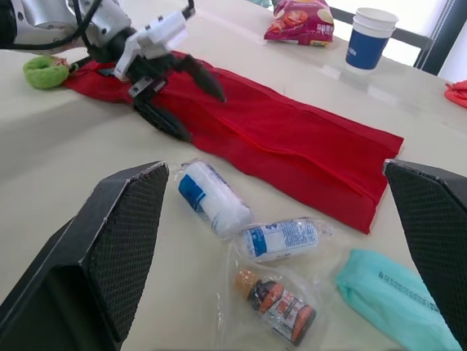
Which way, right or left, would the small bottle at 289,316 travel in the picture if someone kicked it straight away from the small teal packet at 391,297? left
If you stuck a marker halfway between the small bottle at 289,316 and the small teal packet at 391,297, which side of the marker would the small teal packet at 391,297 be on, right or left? right
